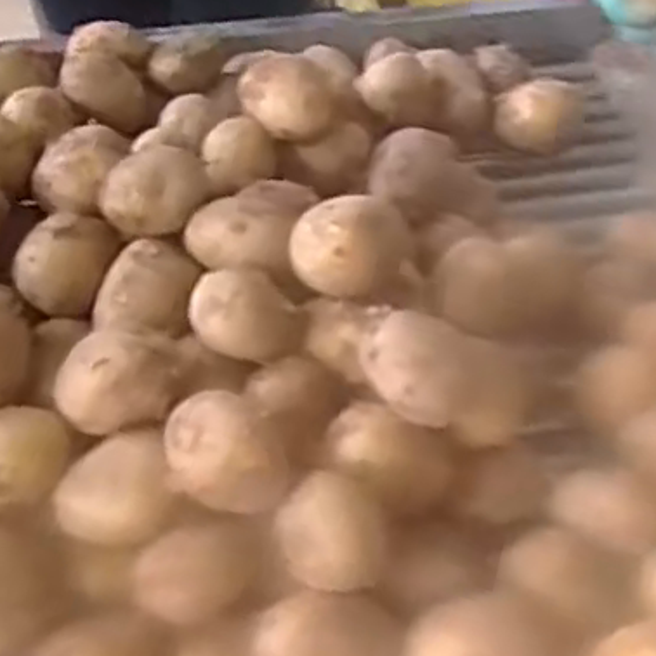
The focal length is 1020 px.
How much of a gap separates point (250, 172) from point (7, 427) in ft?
0.817

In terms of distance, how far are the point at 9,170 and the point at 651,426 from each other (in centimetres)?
44.7

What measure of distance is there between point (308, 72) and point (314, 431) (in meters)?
0.274

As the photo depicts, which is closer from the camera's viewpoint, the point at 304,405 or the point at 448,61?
the point at 304,405

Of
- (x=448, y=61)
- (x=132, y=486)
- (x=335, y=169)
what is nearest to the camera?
(x=132, y=486)

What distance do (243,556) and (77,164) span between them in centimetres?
27.4

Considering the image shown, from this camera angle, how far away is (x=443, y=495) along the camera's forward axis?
564mm

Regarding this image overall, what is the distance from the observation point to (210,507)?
1.726 ft

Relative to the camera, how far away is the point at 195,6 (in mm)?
1055

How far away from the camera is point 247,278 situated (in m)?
0.561

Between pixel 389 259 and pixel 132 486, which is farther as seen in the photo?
pixel 389 259

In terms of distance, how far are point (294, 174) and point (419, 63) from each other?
7.81 inches

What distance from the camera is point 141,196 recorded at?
23.89 inches

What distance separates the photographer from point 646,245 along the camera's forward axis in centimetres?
71.9

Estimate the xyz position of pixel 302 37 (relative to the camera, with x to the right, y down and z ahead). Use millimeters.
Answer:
(-23, -267, 927)

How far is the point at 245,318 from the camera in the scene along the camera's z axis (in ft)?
1.841

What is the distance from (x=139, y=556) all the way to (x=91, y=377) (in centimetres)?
9.8

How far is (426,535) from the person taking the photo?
1.832 feet

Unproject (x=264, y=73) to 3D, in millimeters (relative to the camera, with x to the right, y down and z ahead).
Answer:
(-44, -178, 708)

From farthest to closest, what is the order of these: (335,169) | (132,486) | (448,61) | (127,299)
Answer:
(448,61) > (335,169) > (127,299) > (132,486)

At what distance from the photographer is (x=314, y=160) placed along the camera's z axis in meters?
0.715

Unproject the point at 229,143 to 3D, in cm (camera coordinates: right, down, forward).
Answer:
(-6.7, -12.7, 69.7)

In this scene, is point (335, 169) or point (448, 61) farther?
point (448, 61)
